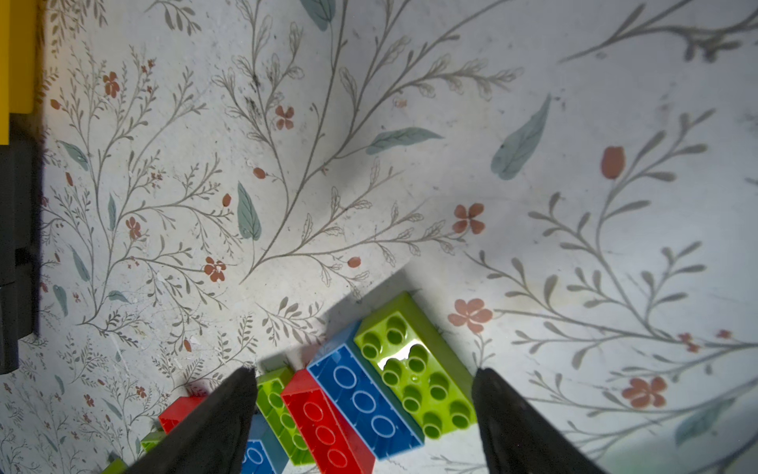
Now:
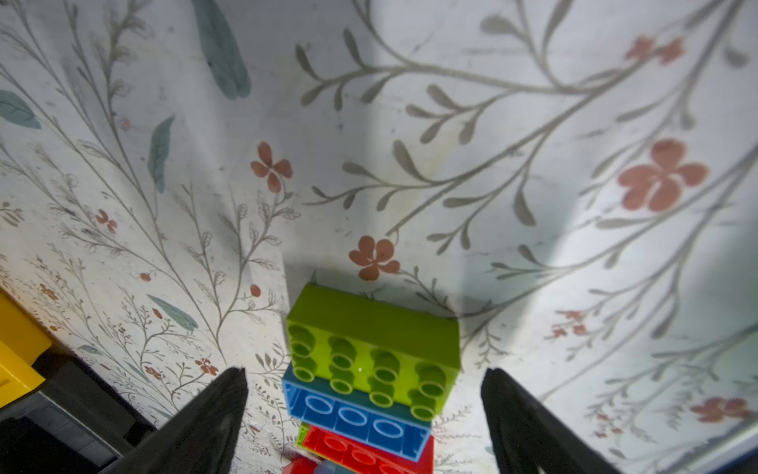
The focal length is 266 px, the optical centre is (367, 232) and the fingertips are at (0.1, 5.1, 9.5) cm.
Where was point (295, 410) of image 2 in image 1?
[316, 368]
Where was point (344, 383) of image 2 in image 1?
[397, 378]
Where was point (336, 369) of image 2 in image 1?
[402, 366]
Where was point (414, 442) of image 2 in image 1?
[393, 447]
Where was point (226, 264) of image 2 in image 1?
[354, 229]
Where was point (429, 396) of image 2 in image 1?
[449, 424]
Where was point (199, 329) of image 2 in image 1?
[255, 242]
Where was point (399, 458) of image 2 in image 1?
[364, 452]
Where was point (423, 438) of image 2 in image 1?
[408, 448]
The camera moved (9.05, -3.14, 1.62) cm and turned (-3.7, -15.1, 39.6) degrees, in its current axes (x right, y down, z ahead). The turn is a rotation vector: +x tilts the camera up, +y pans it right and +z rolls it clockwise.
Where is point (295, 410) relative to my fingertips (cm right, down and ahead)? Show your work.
Match in image 1: (316, 368)
Lens distortion: small
Without the rotation = (316, 368) rotated by (3.7, 15.1, -39.6) degrees = (474, 330)
Disparity in x = 474 − 295 = 179 px
Pixels from centre = 474 − 367 = 107 px
Depth = (focal length × move right − pixels from centre × move ahead) ÷ disparity = (266 × 9.05 − 107 × 1.62) ÷ 179 = (2407.3 − 173.34) ÷ 179 = 2233.96 ÷ 179 = 12.5 cm
Right of the camera ≈ -3.4 cm
Down from the camera ≈ 7.8 cm
Offset = (right, down, depth) − fingertips = (-3.4, 7.8, 12.5) − (0.1, 5.1, 9.5) = (-3.5, 2.7, 3.0) cm
Would closing now pinch that exact spot? no
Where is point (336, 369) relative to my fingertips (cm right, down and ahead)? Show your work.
Match in image 1: (402, 366)
Lens distortion: small
Without the rotation = (402, 366) rotated by (3.7, 15.1, -39.6) degrees = (552, 279)
Disparity in x = 552 − 336 = 216 px
Pixels from centre = 552 − 367 = 185 px
Depth = (focal length × move right − pixels from centre × move ahead) ÷ disparity = (266 × 9.05 − 185 × 1.62) ÷ 216 = (2407.3 − 299.7) ÷ 216 = 2107.6 ÷ 216 = 9.8 cm
Right of the camera ≈ -1.1 cm
Down from the camera ≈ 4.7 cm
Offset = (right, down, depth) − fingertips = (-1.1, 4.7, 9.8) − (0.1, 5.1, 9.5) = (-1.2, -0.4, 0.3) cm
Would closing now pinch that exact spot? yes
